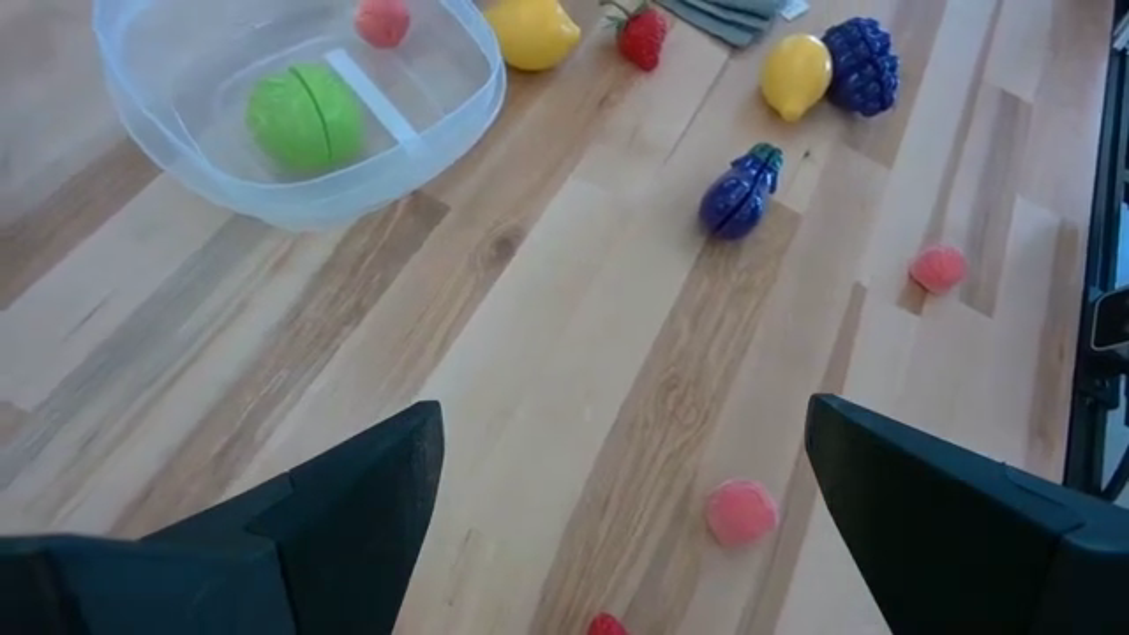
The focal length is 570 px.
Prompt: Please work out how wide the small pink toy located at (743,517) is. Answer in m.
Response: 0.031 m

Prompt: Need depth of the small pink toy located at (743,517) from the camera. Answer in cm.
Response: 25.6 cm

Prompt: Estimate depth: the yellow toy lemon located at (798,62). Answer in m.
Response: 0.357 m

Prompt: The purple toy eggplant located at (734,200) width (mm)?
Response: 30 mm

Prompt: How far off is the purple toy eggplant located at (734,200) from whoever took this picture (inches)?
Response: 12.3 in

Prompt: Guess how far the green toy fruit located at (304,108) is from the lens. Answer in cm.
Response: 26.7 cm

